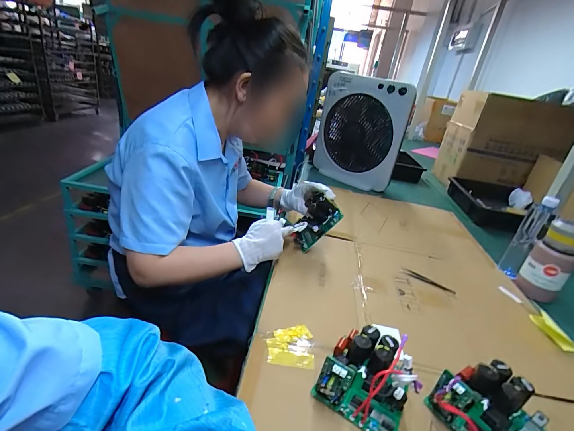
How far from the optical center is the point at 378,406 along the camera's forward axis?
45.1 cm

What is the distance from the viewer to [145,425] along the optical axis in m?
0.256

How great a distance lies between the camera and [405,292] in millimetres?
712

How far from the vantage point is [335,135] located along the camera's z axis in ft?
4.716

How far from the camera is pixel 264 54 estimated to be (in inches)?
25.34

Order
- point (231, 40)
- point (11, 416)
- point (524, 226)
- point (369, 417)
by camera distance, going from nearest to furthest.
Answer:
point (11, 416), point (369, 417), point (231, 40), point (524, 226)

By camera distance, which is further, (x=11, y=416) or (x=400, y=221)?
(x=400, y=221)

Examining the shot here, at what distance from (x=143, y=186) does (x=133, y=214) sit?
0.057 m

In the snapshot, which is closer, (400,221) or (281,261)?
(281,261)

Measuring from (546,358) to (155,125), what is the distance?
2.853 ft

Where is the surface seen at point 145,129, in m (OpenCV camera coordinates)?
(-0.268, -0.162, 0.585)

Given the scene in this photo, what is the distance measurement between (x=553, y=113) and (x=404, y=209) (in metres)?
0.891

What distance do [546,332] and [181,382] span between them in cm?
74.4

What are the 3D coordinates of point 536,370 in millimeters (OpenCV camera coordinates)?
(450, 281, 572)

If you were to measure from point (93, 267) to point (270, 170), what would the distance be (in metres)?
0.950

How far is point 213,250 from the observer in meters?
0.642

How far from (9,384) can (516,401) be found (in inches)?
23.49

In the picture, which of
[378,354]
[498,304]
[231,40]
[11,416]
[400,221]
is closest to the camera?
[11,416]

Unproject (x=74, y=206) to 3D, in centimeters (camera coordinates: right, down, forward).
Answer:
(-86.8, -3.7, 126.5)

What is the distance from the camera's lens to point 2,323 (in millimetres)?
239

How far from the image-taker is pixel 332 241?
0.880 meters

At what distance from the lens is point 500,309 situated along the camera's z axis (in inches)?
28.40

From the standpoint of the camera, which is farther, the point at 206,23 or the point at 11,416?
the point at 206,23
